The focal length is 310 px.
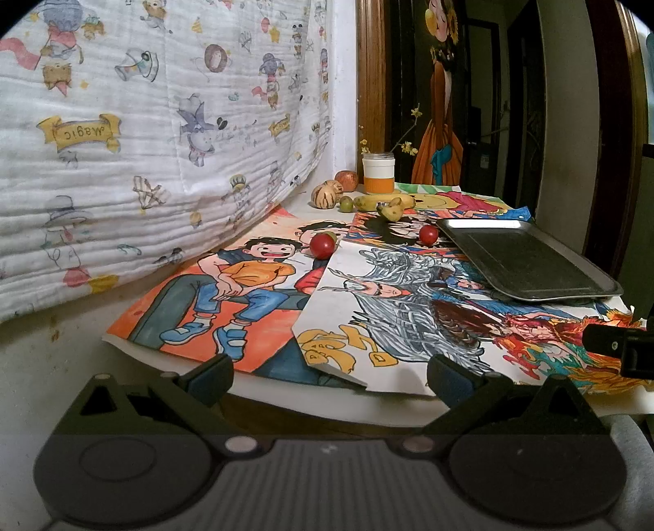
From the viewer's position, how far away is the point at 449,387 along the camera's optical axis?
11.2 centimetres

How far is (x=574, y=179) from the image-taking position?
107.7cm

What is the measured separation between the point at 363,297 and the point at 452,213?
0.409m

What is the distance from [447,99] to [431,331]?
4.504 ft

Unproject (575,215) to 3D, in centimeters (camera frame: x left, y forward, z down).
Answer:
(-118.3, 108.9, -32.7)

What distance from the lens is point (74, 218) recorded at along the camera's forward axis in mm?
154

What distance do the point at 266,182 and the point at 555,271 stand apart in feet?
1.387

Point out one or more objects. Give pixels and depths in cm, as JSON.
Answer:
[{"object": "tray", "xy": [572, 282], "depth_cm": 30.3}, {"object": "red fruit", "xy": [322, 245], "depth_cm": 35.3}]

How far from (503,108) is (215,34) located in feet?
8.939

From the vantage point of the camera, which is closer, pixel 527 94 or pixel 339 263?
pixel 339 263

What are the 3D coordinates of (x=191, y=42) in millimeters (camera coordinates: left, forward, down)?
(135, 200, -234)

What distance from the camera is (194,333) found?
0.211 m

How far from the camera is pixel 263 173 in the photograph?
15.35 inches

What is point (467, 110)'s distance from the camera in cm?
137.0

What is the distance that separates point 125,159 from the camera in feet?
0.599

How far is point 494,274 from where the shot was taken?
1.076 ft

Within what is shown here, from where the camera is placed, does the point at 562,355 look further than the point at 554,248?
No

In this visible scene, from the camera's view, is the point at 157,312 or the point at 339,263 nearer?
the point at 157,312
